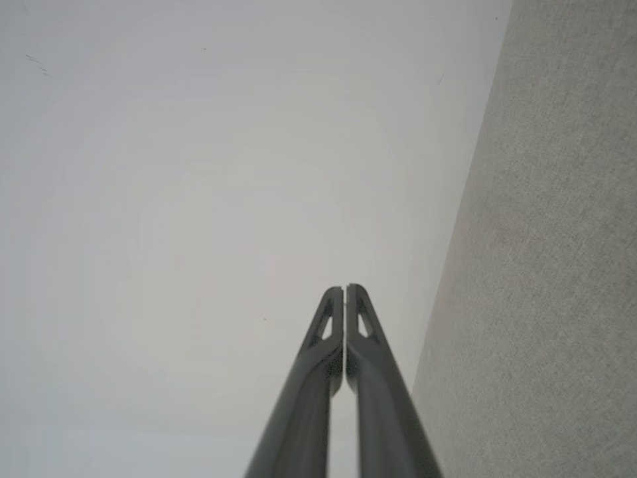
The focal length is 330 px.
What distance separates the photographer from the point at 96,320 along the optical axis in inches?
26.96

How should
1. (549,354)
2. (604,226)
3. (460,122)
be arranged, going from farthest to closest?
(460,122) → (549,354) → (604,226)

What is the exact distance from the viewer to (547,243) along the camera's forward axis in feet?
0.676

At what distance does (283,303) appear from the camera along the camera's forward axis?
0.670 m

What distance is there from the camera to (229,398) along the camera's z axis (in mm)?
804

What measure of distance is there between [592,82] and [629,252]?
0.328 feet

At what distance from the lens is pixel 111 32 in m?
0.449

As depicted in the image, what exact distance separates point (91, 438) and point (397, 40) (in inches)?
43.52

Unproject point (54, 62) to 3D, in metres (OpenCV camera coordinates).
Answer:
(-0.369, -0.247, 0.466)

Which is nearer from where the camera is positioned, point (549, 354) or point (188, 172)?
point (549, 354)

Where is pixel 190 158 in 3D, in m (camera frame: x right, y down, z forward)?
(-0.208, -0.131, 0.549)

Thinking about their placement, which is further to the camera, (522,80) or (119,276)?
(119,276)

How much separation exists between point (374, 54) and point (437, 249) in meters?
0.370

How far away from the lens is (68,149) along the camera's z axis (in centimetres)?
53.1

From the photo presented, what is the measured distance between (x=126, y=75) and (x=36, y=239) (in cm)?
34.9

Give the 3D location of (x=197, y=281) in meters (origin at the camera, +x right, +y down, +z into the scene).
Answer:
(-0.238, 0.086, 0.667)

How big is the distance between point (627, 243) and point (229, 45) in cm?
51.5

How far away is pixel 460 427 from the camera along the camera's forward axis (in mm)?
340

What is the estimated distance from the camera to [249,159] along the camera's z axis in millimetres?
554

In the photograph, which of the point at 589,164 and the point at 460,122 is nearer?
the point at 589,164

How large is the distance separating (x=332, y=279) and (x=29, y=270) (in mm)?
567

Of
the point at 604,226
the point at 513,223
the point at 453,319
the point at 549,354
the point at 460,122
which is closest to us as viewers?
the point at 604,226

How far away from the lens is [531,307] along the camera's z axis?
0.219 m
